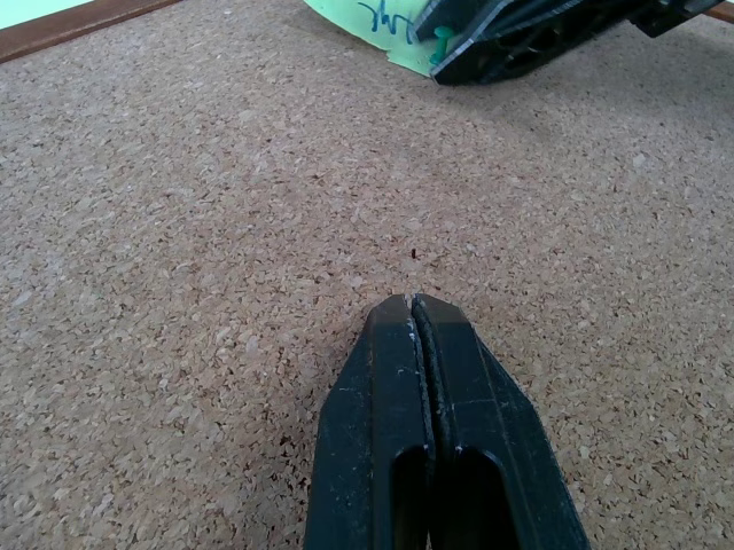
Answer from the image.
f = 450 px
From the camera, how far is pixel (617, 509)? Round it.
0.08 m
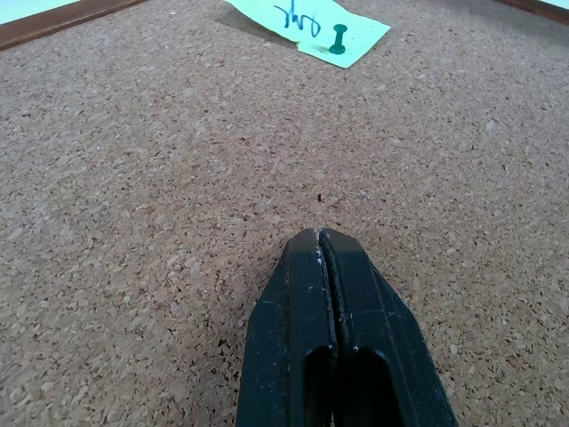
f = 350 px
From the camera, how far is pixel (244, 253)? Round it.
0.10 m
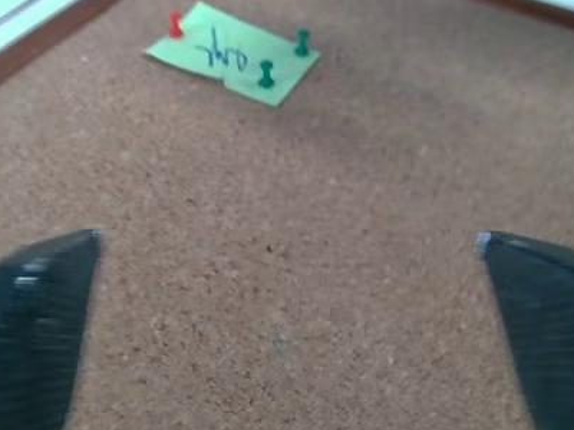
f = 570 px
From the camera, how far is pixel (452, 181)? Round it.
0.24 m
